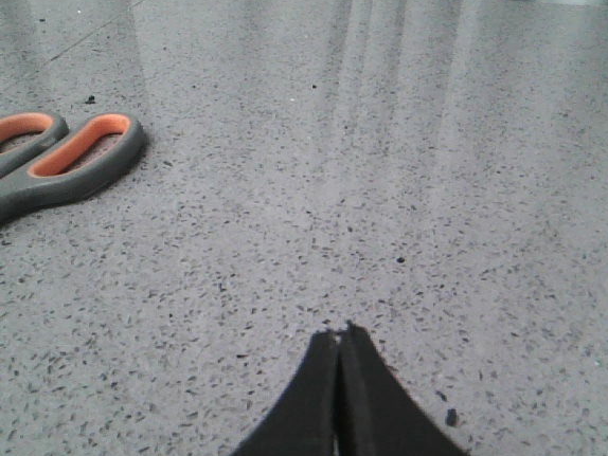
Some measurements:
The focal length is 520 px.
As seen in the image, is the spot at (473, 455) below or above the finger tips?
below
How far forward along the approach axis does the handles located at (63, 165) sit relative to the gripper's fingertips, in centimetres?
~14.4 centimetres
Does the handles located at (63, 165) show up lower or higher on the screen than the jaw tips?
higher
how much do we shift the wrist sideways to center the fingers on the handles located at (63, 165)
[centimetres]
13.0 centimetres left
